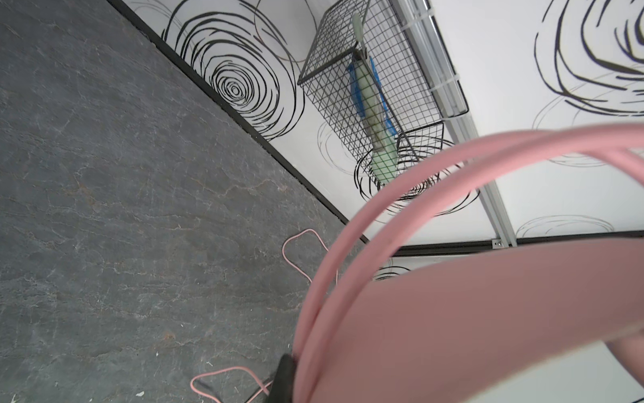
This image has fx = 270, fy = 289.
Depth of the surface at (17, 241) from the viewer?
Approx. 31.5 centimeters

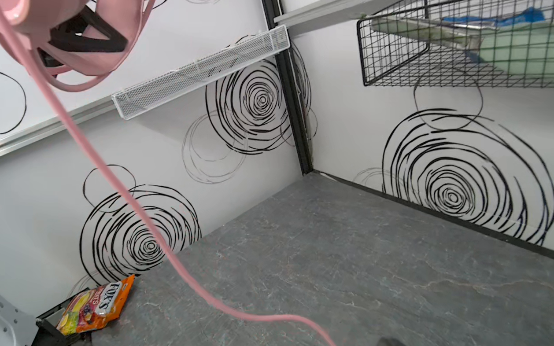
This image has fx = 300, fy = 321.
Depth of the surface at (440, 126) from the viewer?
Approx. 63.7 centimeters

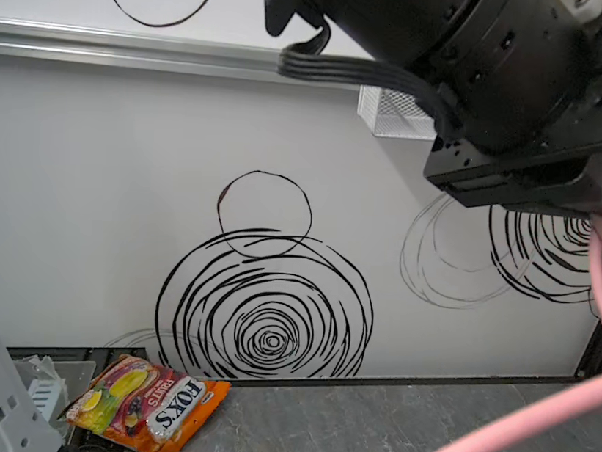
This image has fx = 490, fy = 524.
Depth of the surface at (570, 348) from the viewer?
Approx. 79.4 centimeters

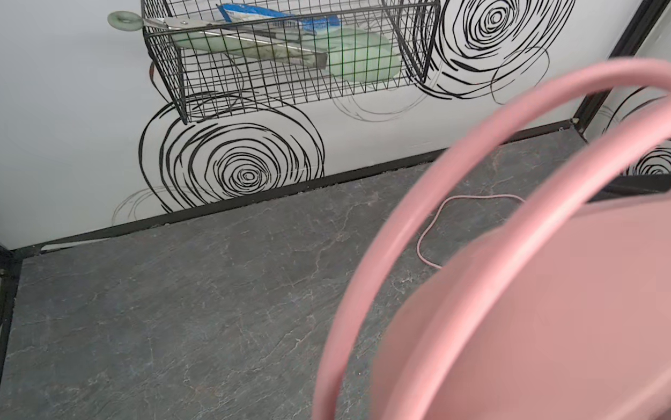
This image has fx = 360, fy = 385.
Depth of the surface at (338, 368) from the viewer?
Approx. 8.1 centimeters

